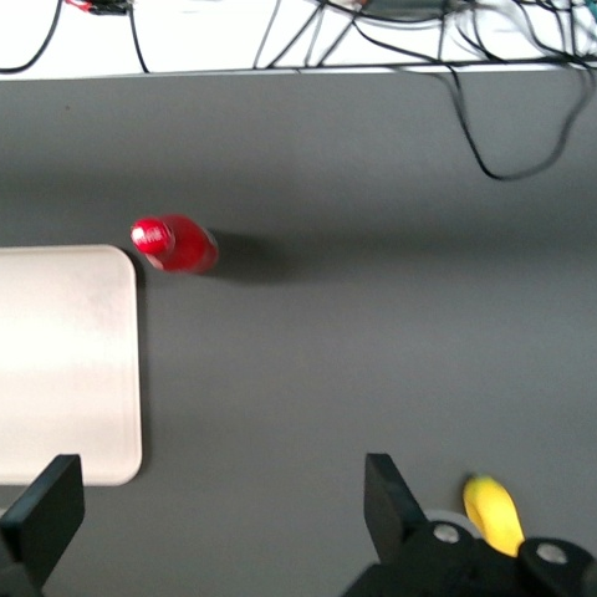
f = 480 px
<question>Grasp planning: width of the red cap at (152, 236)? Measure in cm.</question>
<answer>I'd say 3.2cm.</answer>
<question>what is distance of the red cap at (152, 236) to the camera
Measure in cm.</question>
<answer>Maybe 35.8cm.</answer>
